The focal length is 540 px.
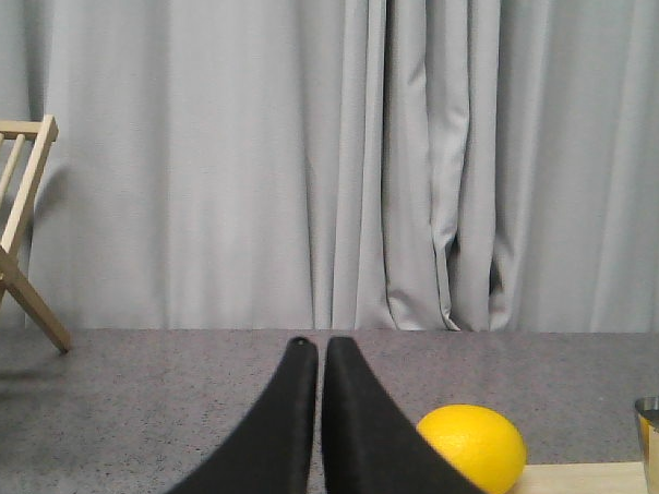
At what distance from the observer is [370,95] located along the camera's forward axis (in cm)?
67.4

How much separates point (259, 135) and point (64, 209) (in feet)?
0.85

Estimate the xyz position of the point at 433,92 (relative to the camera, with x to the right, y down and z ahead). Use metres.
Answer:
(0.136, -0.203, 0.699)

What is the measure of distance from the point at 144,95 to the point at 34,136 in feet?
0.45

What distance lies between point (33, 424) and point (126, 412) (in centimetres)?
8.0

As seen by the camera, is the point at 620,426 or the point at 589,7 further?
the point at 589,7

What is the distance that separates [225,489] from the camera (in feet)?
0.21

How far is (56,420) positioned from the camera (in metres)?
0.51

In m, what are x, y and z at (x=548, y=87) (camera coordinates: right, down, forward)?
(0.287, -0.209, 0.706)

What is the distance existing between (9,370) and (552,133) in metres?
0.73

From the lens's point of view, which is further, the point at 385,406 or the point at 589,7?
the point at 589,7

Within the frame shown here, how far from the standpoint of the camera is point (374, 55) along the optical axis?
2.172 feet

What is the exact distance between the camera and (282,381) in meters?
0.09

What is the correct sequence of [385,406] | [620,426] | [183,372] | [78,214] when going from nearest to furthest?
[385,406] < [620,426] < [183,372] < [78,214]

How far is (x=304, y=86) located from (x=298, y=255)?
225mm

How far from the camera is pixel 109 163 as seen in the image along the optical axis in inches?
26.28

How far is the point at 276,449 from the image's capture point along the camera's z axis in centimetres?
7.4

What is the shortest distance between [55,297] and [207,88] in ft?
1.10

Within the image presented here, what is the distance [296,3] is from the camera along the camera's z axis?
661 mm

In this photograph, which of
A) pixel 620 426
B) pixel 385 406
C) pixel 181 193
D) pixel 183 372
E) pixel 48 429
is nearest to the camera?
pixel 385 406

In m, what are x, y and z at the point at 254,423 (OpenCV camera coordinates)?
(-0.011, 0.026, 0.081)

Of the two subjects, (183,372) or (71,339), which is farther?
(71,339)

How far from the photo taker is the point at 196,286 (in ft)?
2.43
